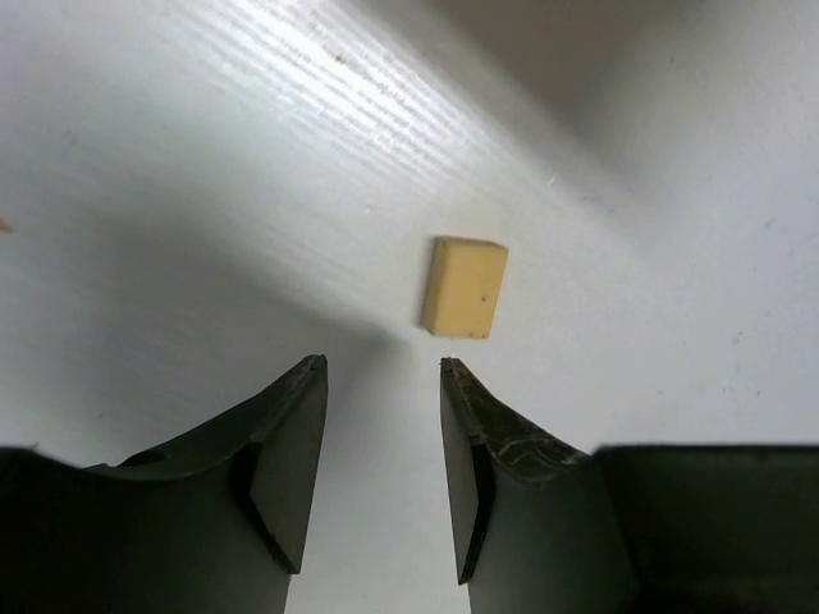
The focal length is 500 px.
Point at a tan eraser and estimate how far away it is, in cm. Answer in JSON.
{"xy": [467, 265], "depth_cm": 16.6}
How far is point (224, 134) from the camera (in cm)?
14.0
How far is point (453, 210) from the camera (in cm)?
16.8
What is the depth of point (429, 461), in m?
0.20
